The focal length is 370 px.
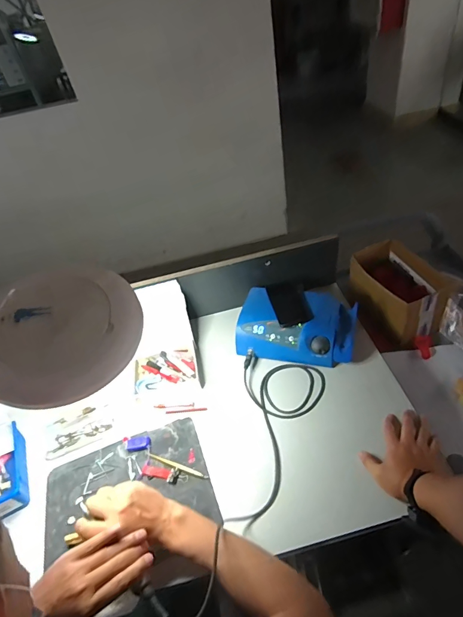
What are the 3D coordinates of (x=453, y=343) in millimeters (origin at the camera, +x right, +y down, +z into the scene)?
(550, 88, 892)

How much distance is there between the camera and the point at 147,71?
194.1 centimetres

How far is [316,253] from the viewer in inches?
38.01

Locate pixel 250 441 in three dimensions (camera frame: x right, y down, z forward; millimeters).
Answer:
(38, 263, 726)

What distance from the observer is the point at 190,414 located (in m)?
0.794

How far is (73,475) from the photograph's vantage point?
2.440ft

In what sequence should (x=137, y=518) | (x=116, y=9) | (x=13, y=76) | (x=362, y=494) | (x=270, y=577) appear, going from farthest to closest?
(x=13, y=76)
(x=116, y=9)
(x=362, y=494)
(x=137, y=518)
(x=270, y=577)

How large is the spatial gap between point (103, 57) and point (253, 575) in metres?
2.246

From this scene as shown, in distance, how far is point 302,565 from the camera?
614mm

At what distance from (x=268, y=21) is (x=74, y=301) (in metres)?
2.176

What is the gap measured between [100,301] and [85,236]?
1974 mm

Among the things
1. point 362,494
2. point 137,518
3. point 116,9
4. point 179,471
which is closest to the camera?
point 137,518

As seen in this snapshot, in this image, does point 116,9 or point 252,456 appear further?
point 116,9

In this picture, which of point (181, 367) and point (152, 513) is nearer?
point (152, 513)

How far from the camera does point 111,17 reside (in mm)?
1825

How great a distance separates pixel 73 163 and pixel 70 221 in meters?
0.322

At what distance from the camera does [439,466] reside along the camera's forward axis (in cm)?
60.5

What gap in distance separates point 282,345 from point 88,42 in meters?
1.903

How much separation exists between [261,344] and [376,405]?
0.277 meters

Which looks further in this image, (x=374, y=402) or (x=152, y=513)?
(x=374, y=402)

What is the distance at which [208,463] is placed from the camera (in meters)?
0.707

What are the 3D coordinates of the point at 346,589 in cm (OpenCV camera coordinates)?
(20.0, 48.9, 62.4)

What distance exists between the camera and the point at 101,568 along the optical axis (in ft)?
1.606
